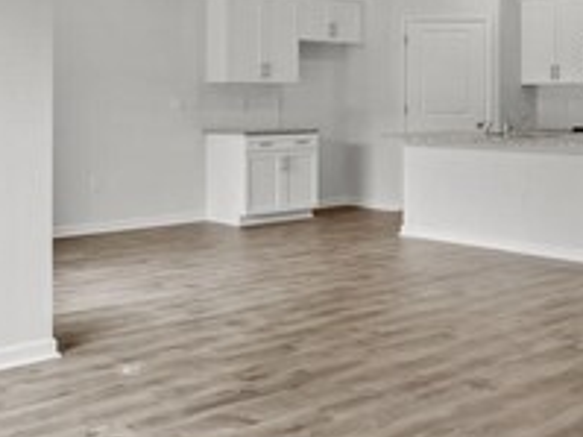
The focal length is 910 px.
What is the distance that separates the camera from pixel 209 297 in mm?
5390

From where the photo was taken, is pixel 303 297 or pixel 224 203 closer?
pixel 303 297

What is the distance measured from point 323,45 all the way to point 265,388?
6324 mm

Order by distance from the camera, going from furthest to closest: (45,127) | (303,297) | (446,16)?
(446,16), (303,297), (45,127)

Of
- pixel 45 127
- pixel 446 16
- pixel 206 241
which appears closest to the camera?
pixel 45 127

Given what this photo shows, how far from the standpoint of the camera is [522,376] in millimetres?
3817

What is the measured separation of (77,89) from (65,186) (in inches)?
32.5

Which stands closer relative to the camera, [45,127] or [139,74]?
[45,127]

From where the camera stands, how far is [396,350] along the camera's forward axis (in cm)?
423

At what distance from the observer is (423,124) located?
9379 millimetres

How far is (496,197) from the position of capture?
6.98 meters

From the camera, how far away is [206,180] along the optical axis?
876 centimetres

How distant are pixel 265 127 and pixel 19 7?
17.1 ft

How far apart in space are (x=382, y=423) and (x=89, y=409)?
110cm

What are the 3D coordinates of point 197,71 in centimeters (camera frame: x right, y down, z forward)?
(-88, -141, 861)

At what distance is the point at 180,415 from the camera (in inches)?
136

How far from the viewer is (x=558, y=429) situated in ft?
10.6

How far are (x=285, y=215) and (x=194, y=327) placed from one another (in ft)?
13.3

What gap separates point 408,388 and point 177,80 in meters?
5.37

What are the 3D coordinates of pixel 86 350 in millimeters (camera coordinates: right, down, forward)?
(-928, 587, 4342)

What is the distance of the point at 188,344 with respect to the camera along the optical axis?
14.5ft

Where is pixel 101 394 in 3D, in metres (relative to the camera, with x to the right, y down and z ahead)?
(-0.73, 0.67, 3.72)
